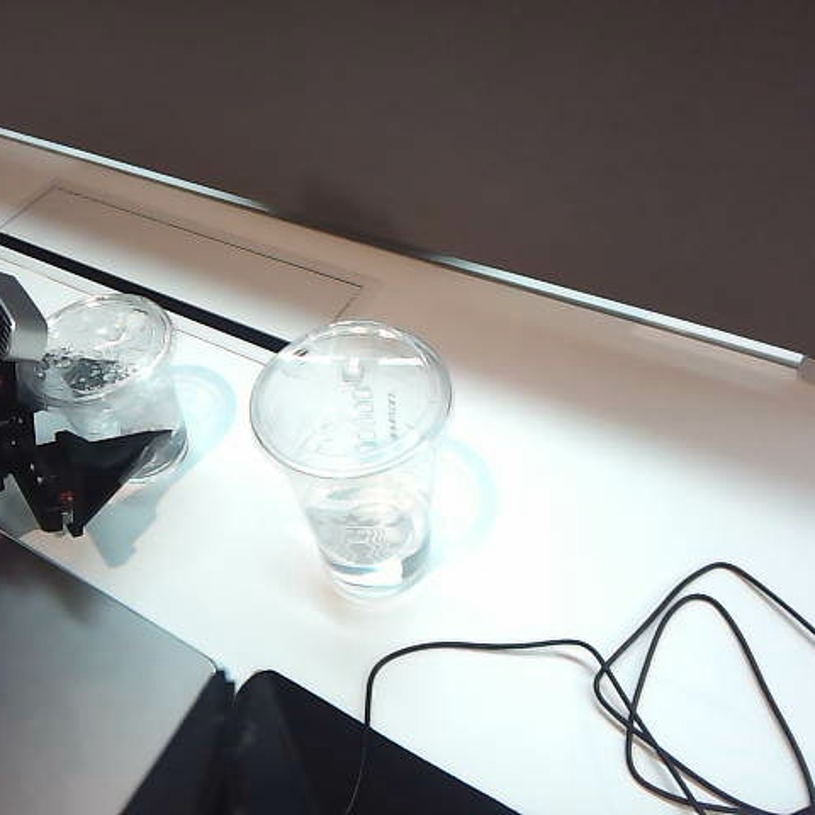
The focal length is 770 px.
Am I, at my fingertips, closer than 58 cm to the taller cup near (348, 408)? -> yes
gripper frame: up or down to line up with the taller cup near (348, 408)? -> down
